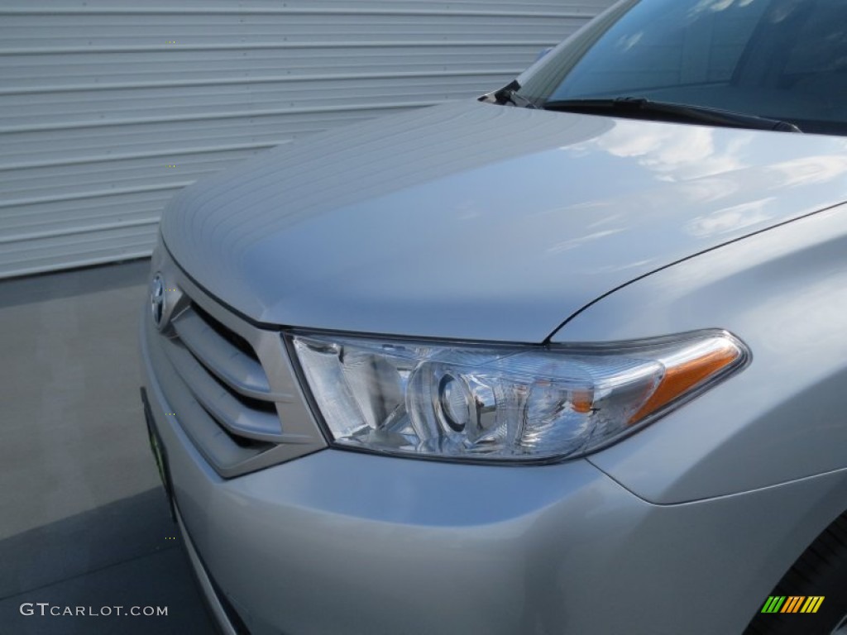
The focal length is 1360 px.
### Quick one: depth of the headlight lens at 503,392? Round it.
6ft.

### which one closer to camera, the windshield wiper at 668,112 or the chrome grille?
The chrome grille.

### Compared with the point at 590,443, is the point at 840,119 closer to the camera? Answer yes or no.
No.

